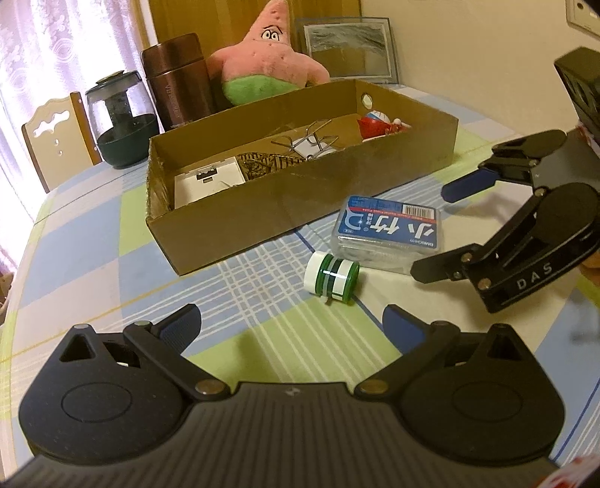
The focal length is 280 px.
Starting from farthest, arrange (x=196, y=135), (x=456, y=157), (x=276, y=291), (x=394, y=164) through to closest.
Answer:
(x=196, y=135)
(x=456, y=157)
(x=394, y=164)
(x=276, y=291)

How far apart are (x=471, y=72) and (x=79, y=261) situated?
71.6 centimetres

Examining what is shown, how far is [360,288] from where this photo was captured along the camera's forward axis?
20.5cm

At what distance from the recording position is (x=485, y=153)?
0.323 meters

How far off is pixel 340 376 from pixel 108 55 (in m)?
1.458

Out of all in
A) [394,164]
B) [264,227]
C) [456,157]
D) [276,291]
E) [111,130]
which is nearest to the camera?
[276,291]

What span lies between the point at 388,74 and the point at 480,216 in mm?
466

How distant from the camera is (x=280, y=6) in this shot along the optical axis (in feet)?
1.344

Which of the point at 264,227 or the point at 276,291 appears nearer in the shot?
the point at 276,291

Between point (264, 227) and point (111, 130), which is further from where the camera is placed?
point (111, 130)

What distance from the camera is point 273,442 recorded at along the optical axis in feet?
0.141

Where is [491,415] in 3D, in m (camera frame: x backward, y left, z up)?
(-0.041, -0.044, -0.039)

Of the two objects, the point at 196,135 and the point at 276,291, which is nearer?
the point at 276,291

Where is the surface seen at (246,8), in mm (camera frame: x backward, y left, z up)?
(-431, 97, 479)

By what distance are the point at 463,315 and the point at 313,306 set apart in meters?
0.113

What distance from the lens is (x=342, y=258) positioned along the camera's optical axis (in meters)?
0.215

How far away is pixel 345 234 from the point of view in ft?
0.670

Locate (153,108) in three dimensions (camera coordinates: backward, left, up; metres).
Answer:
(-0.431, 0.257, 0.240)

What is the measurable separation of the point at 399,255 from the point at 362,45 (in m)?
0.556

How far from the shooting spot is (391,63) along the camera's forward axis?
52.5cm

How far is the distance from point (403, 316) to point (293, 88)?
0.472 metres

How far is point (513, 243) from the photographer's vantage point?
0.120 meters

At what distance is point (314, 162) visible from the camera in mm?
218
